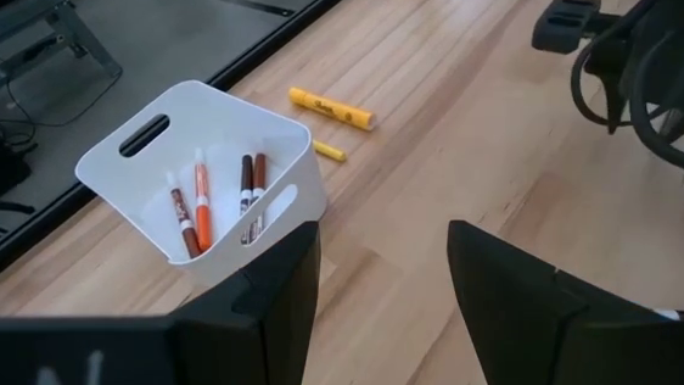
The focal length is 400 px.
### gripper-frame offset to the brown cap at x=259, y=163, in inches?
The fingertips will meet the brown cap at x=259, y=163 after a gripper-frame move of 4.1 in to the left, 2.8 in down and 11.0 in forward.

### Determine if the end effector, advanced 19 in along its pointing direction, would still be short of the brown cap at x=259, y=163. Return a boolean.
False

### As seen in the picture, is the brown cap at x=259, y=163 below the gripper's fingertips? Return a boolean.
False.

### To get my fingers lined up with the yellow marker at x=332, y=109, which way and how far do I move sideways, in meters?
The TCP must translate sideways to align with the yellow marker at x=332, y=109, by 0.031 m to the left.

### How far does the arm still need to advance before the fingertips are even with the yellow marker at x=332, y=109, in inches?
Measured along the approach axis, the fingertips are short of the yellow marker at x=332, y=109 by 12.8 in.

